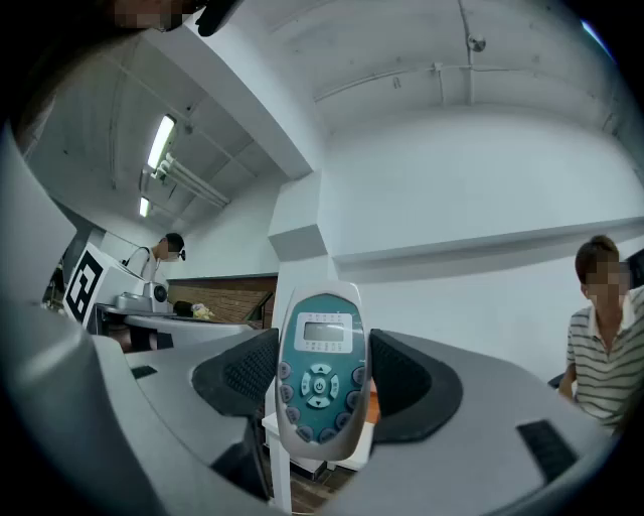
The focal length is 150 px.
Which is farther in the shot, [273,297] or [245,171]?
[245,171]

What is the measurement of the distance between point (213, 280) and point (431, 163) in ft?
9.258

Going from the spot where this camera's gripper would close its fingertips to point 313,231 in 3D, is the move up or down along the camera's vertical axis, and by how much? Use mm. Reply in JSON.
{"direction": "up", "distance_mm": 205}

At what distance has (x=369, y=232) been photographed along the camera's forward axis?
89.6 centimetres

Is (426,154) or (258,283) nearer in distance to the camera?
(426,154)

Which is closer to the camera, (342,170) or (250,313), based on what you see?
(250,313)

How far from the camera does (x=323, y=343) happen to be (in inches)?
3.30

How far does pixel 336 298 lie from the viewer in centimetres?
9.9

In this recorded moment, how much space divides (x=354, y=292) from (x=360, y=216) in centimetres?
94.0

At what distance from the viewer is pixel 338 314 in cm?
9.4

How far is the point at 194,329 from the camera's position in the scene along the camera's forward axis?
0.079 m

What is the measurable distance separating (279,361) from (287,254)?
1017 millimetres

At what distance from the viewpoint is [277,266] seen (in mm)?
1214

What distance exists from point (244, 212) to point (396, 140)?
1.990 meters

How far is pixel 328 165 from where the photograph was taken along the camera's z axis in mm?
1344

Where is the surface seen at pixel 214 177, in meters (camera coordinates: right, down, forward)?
(-1.976, -1.427, 2.219)

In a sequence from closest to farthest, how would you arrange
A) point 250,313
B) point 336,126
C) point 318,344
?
point 318,344 < point 250,313 < point 336,126

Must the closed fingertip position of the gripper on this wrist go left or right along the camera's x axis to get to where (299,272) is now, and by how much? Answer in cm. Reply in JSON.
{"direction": "left", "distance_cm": 15.8}

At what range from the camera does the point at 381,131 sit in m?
1.226

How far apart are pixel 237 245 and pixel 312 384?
190.0 cm

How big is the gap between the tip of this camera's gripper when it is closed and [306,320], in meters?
0.019

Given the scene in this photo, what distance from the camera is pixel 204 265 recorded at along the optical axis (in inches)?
78.77

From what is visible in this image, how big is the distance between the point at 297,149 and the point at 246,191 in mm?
1646

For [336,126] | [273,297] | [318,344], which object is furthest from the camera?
[336,126]

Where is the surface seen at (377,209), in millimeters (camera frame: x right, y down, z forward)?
(346, -308, 927)

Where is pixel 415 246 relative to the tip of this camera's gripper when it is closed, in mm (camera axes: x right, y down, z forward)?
(498, -109, 643)

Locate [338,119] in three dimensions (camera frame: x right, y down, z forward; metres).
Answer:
(0.176, -1.675, 1.478)
